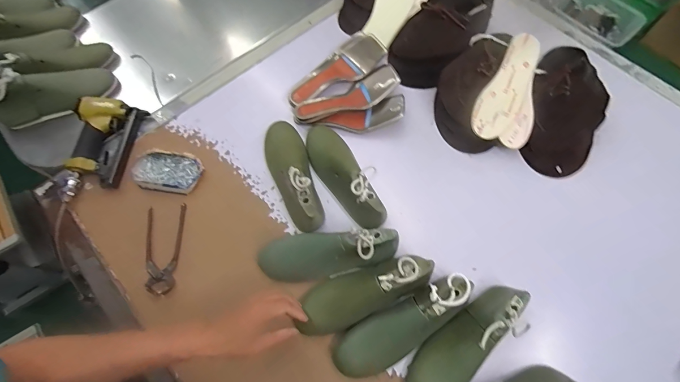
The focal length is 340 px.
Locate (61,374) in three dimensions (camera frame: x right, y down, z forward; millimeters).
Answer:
(-297, 196, 358)

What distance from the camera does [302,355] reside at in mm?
558

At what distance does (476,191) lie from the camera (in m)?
0.680

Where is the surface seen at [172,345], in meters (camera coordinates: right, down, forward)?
(-0.210, 0.193, 0.419)

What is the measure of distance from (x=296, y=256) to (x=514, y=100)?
0.539 m

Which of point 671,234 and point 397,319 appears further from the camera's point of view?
point 671,234

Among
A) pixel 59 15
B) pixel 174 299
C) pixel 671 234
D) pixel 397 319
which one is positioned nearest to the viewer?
pixel 397 319

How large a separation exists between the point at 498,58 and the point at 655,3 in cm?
167.0

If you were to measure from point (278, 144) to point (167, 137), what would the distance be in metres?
0.250

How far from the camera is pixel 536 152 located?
0.675 m

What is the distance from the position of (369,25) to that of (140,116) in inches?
21.98

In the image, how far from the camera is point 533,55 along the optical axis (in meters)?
0.700

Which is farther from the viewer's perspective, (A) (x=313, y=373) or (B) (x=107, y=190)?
(B) (x=107, y=190)

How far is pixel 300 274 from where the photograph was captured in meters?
0.591

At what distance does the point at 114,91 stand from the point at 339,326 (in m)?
0.761

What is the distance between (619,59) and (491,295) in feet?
2.240

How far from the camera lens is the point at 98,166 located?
2.234 ft

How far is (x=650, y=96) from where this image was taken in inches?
29.90

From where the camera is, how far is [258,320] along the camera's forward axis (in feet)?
1.511

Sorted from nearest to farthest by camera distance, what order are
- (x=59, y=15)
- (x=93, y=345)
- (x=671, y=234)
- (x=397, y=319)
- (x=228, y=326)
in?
(x=93, y=345) < (x=228, y=326) < (x=397, y=319) < (x=671, y=234) < (x=59, y=15)

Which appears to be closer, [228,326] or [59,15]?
[228,326]

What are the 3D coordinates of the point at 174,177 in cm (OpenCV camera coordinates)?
(-33.6, -2.7, 68.0)

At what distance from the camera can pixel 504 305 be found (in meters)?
0.522
